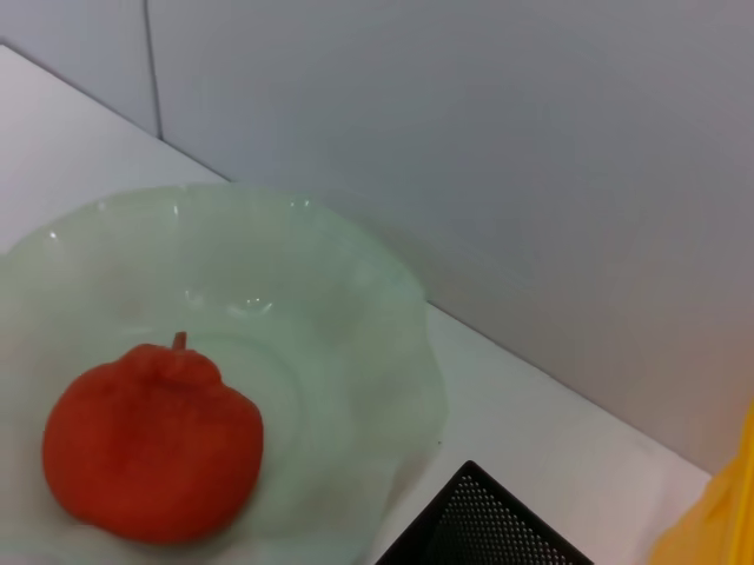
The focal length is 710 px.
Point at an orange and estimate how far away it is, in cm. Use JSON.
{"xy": [152, 443], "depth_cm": 28.5}
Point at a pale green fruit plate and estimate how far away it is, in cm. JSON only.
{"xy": [342, 340], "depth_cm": 38.9}
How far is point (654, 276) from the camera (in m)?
0.319
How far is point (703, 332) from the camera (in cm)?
32.3
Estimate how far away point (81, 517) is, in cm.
28.4
